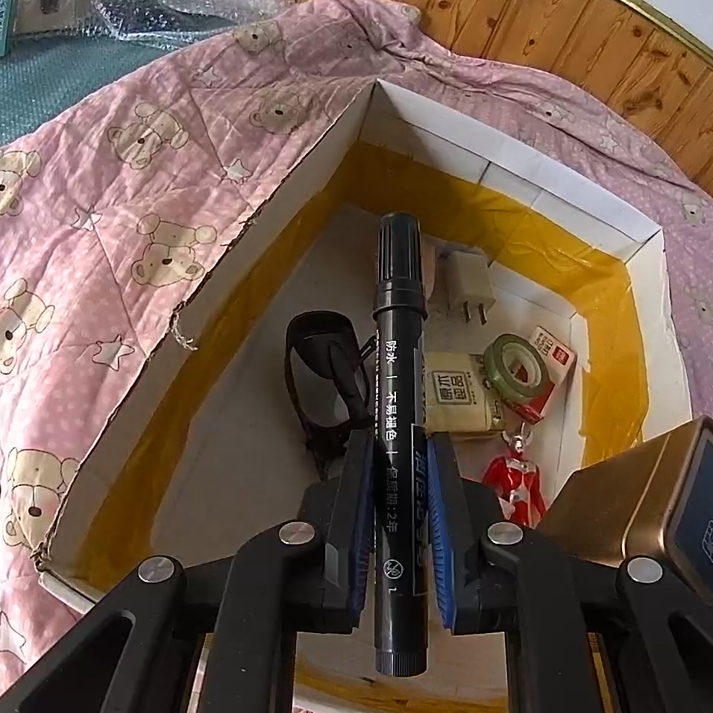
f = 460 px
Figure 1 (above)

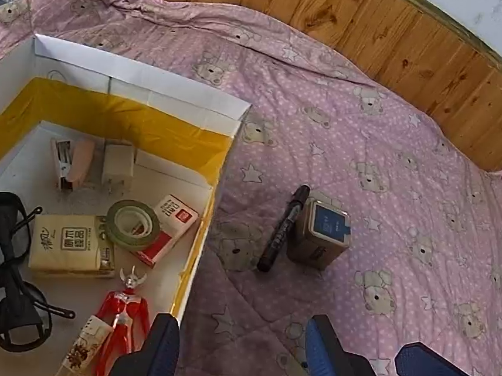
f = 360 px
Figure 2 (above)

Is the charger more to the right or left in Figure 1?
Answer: right
